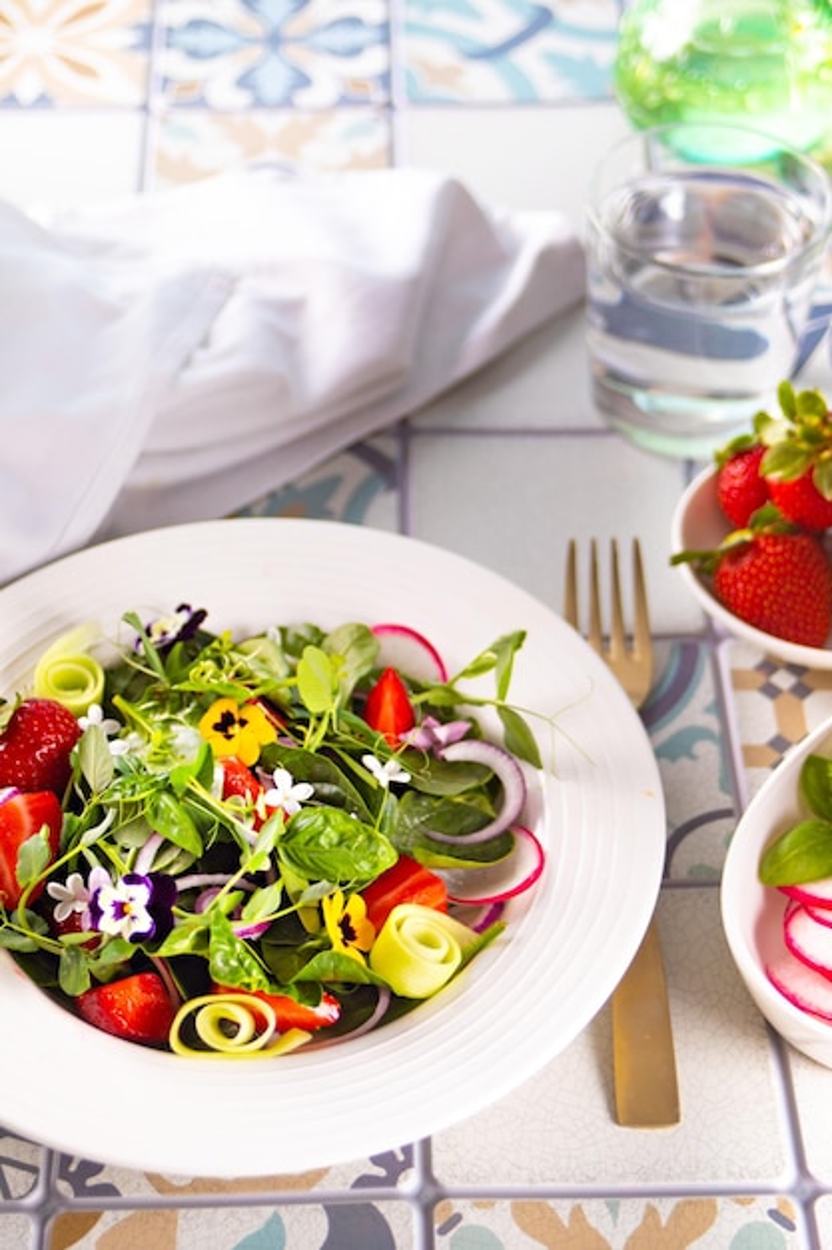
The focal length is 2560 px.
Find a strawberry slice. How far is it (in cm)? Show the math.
Location: (294, 1009)
Endpoints: (214, 991), (338, 1017)
Apparent span = √((338 - 214)² + (1017 - 991)²) = 127 px
Real span ≈ 3.7 cm
Distance = focal length · real span / apparent span = 2560 · 3.7 / 127 = 74.6 cm
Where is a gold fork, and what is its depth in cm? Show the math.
Location: (647, 963)
Endpoints: (611, 544), (651, 1127)
Apparent span = √((651 - 611)² + (1127 - 544)²) = 584 px
Real span ≈ 17.5 cm
Distance = focal length · real span / apparent span = 2560 · 17.5 / 584 = 76.7 cm
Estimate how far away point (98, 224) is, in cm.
100.7
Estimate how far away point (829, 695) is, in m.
0.892
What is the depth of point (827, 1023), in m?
0.753
